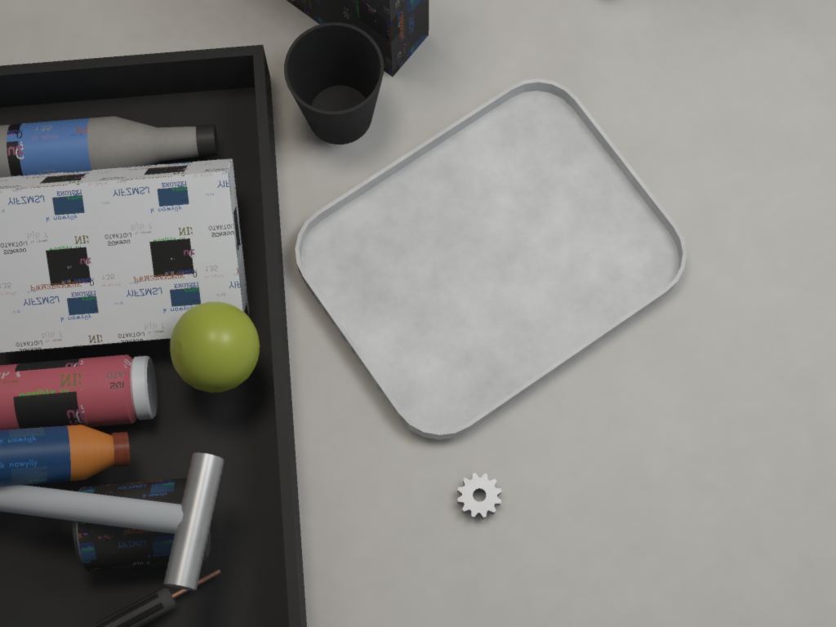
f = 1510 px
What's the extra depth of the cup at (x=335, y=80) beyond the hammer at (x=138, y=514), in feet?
About 0.7 feet.
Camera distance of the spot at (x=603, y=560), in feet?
About 4.5 feet.
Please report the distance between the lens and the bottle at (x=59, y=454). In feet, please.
About 4.3 feet.
